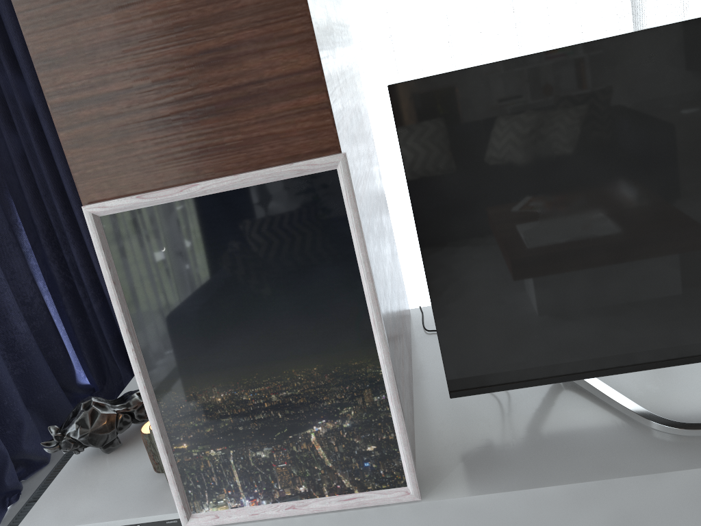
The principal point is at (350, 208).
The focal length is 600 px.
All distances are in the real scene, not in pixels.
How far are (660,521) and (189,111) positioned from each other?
1.17 m

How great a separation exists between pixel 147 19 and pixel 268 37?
0.69 feet

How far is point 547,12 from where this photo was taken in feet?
7.74

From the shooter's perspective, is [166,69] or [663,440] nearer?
[166,69]

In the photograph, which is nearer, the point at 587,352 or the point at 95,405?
the point at 587,352

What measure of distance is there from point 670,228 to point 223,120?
35.2 inches

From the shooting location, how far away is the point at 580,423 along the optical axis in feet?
4.28

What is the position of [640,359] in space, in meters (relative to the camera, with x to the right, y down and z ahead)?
(0.62, 0.32, 1.29)

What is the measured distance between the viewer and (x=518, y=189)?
1207mm

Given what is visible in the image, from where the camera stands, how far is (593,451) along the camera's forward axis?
1215 millimetres

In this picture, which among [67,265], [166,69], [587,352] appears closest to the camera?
[166,69]

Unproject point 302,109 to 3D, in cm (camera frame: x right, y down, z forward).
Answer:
(-8, -17, 104)

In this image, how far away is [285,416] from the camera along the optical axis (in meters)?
1.18

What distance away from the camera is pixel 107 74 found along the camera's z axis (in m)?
1.06

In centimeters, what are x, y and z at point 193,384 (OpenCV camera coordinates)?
(-31, 34, 119)

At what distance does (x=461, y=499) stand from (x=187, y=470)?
55 centimetres

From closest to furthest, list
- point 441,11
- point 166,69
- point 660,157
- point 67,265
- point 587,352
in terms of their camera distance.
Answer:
point 166,69
point 660,157
point 587,352
point 441,11
point 67,265

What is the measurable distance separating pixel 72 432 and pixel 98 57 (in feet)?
3.26

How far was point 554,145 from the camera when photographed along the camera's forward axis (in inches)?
46.3

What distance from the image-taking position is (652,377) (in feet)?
4.60

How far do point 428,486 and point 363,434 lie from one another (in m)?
0.18

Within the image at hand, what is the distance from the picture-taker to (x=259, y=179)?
3.52ft
